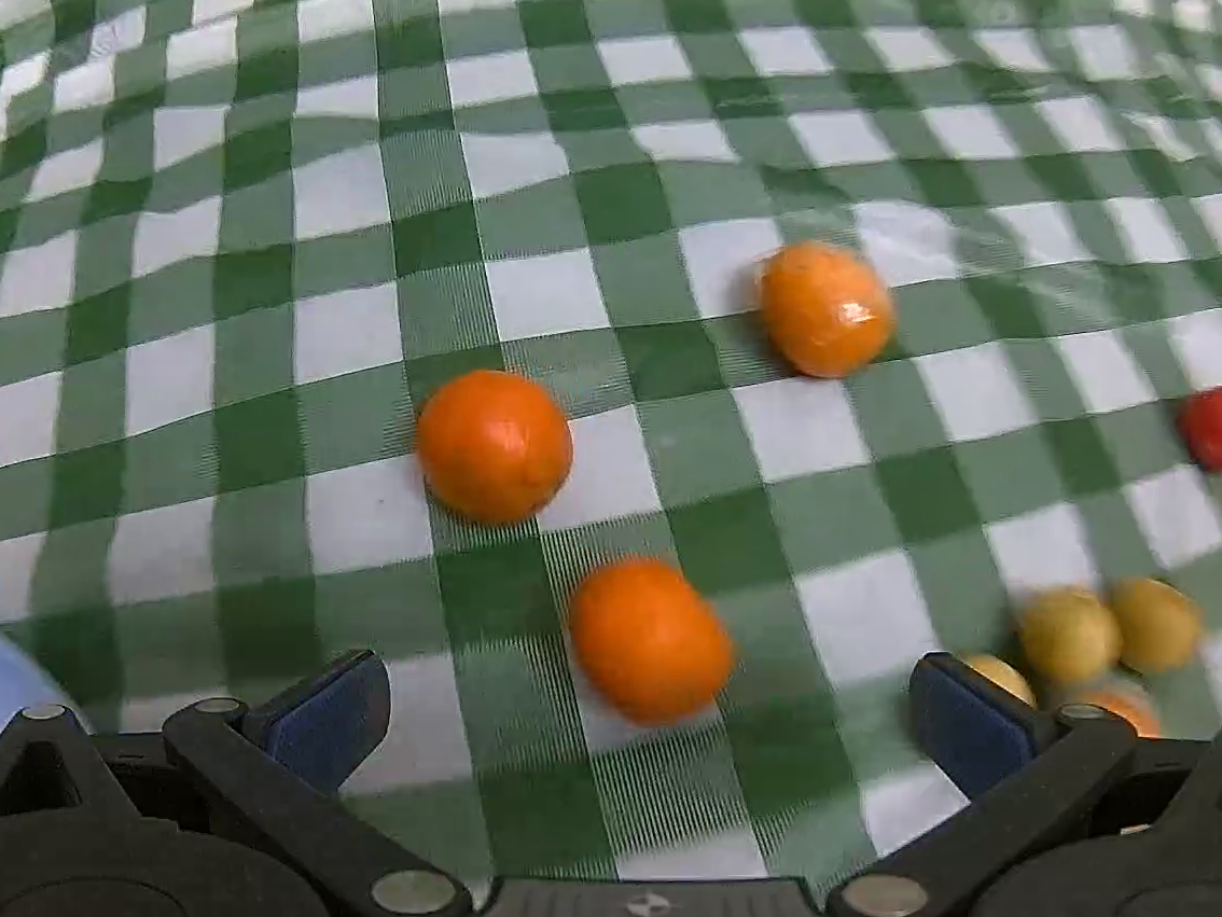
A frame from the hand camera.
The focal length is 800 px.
If things can only be pushed rightward in the camera's view, which of the orange at (494, 443) or the red tomato at (1218, 424) should be pushed to widen the gap between them?
The red tomato

If the gripper ignored the item closer to the image's top edge, which of the small yellow fruit at (1158, 619) or the red tomato at (1218, 424) would it pick?
The small yellow fruit

If the orange at (494, 443) got shoved toward the red tomato at (1218, 424), would it move to the right from the camera's view?
Yes

If this photo were flipped left-to-right, on which side would the green-and-white checked cloth at (254, 93) appear, left or right?
Right

